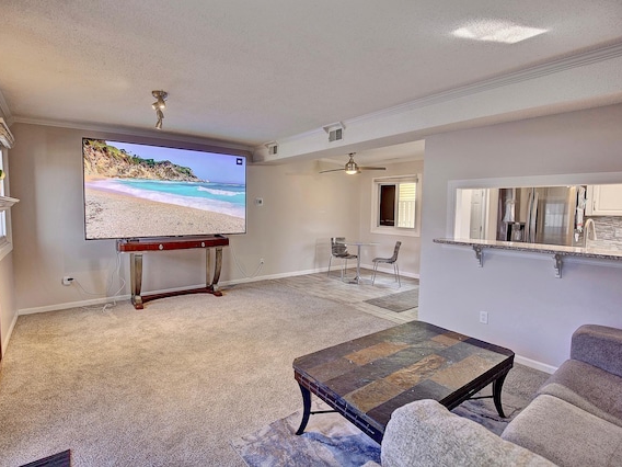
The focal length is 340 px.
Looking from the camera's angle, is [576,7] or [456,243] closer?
[576,7]

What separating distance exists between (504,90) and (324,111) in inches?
65.0

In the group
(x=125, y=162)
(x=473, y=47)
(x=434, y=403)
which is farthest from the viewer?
(x=125, y=162)

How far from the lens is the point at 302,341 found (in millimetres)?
3420

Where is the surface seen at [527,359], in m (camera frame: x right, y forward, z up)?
(1.88, 2.94, -1.09)

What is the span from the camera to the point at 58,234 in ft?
14.0

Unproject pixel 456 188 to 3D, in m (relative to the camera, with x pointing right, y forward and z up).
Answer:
(1.43, 3.34, 0.45)

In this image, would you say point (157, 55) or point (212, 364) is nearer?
point (157, 55)

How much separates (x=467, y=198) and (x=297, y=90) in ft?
6.52

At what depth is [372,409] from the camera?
1.50m

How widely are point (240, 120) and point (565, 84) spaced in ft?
10.1

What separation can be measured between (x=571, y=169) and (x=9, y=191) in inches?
222

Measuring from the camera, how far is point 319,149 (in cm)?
445

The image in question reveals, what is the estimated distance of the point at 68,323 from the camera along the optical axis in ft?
12.5

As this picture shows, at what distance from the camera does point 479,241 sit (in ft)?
10.5

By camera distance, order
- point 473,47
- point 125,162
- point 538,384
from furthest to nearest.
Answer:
1. point 125,162
2. point 538,384
3. point 473,47

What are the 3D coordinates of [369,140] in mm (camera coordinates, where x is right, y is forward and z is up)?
(656, 3783, 1037)

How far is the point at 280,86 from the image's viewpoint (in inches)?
112

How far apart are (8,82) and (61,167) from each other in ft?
5.22

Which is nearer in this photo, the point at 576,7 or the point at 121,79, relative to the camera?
the point at 576,7

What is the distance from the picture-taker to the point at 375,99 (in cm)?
314

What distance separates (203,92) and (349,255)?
417cm

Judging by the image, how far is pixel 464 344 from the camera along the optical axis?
220cm
